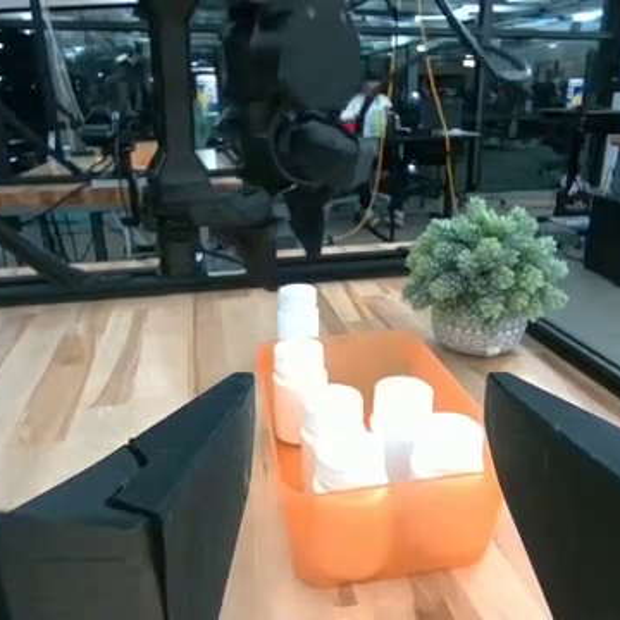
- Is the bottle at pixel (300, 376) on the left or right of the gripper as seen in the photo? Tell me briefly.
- Left, as far as I can tell.
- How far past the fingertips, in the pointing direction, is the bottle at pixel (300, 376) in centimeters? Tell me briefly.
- 26.0 cm forward.
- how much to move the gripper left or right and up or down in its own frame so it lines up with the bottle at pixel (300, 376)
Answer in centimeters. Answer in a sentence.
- You'd move 3.0 cm left and 12.9 cm down.
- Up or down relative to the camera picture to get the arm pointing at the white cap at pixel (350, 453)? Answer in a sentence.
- Shift down.
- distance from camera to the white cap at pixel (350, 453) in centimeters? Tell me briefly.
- Roughly 30.4 cm.
